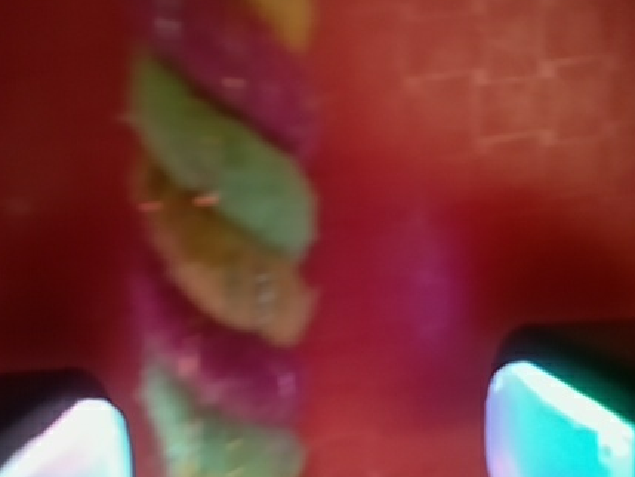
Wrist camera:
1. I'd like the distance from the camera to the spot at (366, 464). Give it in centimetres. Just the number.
8.6
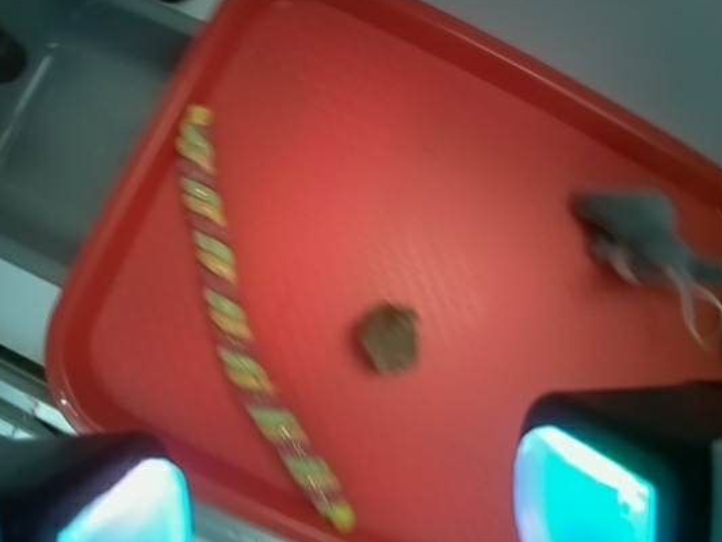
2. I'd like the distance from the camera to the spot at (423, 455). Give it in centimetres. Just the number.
23.6
